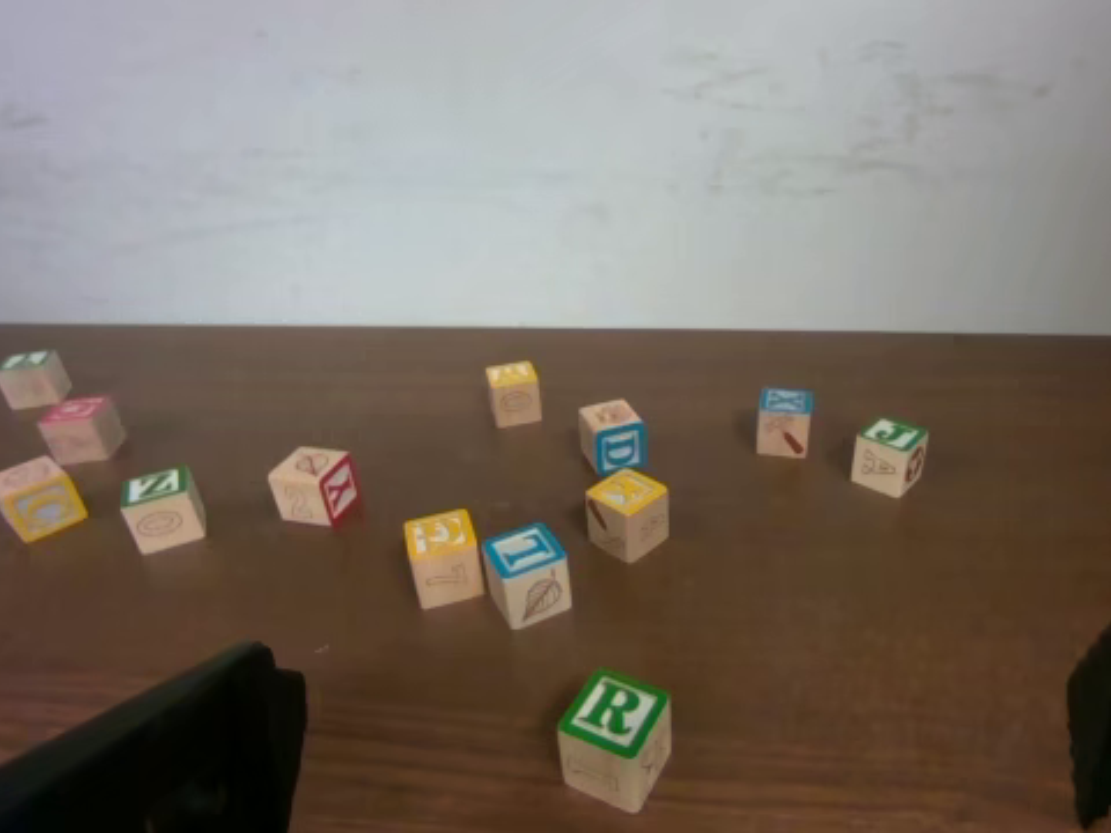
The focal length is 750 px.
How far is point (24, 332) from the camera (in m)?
0.659
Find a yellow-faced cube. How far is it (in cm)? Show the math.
Position in the image: (33, 489)
Opposite edges: (20, 466), (52, 530)
Size in the image = √((52 − 20)² + (530 − 466)²) = 72 px
Real size ≈ 3.8 cm
Depth = focal length × real size / size in the image = 750 × 3.8 / 72 = 39.6 cm
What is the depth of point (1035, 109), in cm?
53.3
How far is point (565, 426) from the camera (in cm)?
49.4
